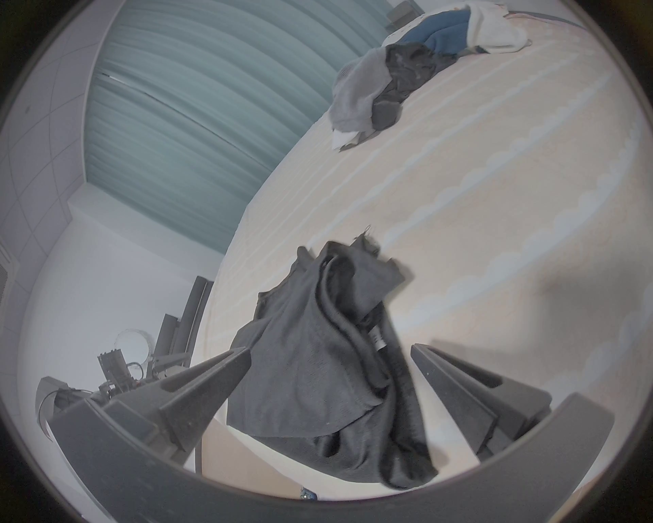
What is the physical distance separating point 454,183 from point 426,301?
10.7 cm

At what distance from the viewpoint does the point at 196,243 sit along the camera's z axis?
2.24 meters

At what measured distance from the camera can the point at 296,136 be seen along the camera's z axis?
1282mm

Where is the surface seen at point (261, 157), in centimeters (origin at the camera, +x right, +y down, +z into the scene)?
(-58.7, -95.0, 141.0)

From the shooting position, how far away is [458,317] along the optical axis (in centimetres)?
9.0

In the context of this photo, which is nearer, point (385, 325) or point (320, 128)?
point (385, 325)

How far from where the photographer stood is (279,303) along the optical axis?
9.56 inches

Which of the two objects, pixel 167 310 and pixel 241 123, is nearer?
pixel 241 123

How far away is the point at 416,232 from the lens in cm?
13.9

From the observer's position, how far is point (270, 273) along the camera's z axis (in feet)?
1.11

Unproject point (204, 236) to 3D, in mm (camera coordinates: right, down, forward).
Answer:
(-1711, -358, 2169)

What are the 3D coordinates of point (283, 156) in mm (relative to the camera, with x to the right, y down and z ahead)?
(-383, -949, 1418)

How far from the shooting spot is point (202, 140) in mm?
1198

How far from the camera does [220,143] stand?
125.5cm

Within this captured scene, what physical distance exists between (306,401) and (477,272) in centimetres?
16.5

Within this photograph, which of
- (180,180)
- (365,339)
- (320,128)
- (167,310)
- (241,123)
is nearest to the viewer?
(365,339)

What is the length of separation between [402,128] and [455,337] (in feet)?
0.94

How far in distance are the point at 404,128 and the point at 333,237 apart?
0.655 feet

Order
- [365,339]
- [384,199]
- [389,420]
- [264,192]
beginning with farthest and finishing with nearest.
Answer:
[264,192], [384,199], [365,339], [389,420]

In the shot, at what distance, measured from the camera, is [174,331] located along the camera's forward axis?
1642 millimetres

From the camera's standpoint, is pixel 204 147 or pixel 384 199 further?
pixel 204 147

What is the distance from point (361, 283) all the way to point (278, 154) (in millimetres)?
1657

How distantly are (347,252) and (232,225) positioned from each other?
229.3 cm
